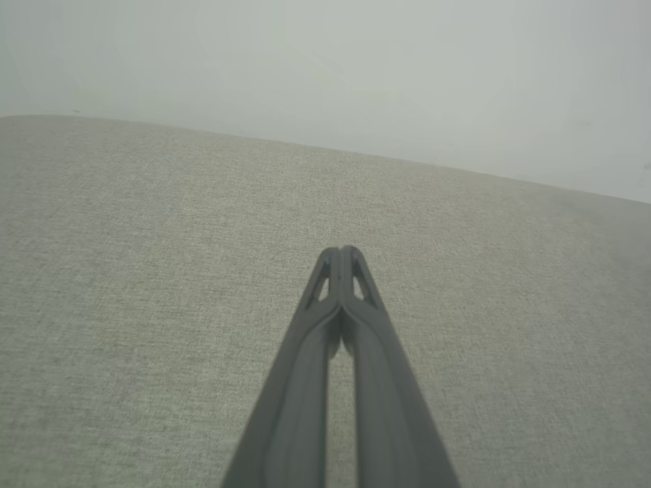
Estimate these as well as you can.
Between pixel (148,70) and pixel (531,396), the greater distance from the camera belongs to pixel (148,70).
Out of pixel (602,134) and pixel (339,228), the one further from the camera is pixel (602,134).
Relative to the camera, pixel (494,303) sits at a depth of 0.247m.
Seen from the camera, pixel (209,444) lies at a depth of 0.160m.
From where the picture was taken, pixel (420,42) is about 0.504m away.
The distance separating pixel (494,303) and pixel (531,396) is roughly 0.070m.
